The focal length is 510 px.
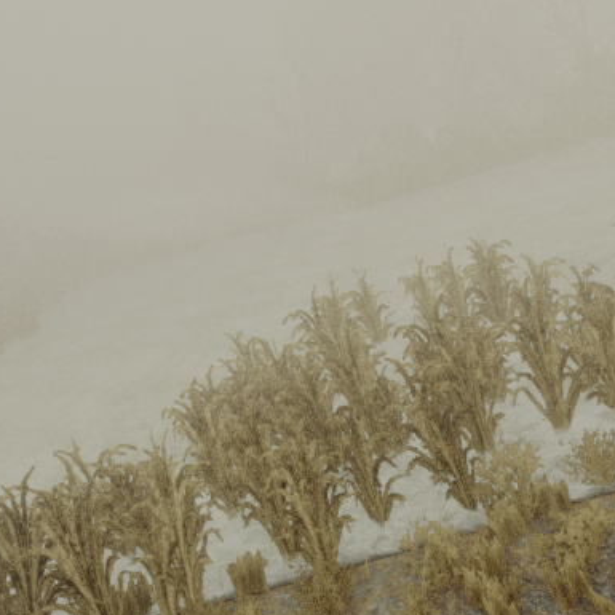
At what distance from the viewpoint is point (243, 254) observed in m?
29.2

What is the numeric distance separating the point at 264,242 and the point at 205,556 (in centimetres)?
2619

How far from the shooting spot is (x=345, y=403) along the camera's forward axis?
926 cm

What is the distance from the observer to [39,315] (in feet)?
110

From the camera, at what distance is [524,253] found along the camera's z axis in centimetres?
1313

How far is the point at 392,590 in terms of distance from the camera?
15.4ft

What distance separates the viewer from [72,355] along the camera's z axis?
20786mm

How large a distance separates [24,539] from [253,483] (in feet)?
8.70

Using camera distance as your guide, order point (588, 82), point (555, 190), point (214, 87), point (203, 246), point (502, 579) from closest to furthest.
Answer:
point (502, 579), point (555, 190), point (588, 82), point (203, 246), point (214, 87)

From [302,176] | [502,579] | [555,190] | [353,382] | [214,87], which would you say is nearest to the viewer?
[502,579]

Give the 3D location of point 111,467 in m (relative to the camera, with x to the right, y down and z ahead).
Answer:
(-2.52, 2.04, 6.88)

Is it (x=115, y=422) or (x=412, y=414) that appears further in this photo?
(x=115, y=422)

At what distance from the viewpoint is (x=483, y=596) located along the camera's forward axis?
12.6ft

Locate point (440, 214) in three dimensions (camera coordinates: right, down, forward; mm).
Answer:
(5580, -3931, 20852)

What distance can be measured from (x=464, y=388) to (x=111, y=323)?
20920 mm

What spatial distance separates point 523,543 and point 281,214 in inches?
1102

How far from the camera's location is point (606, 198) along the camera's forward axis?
48.9ft

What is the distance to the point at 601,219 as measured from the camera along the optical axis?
525 inches

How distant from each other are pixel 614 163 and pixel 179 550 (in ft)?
65.2

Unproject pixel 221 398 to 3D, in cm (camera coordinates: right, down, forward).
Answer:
(-129, 136, 798)

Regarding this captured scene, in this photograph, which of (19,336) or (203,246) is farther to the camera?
(203,246)

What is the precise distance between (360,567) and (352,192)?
24.3 m

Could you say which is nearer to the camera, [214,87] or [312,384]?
[312,384]
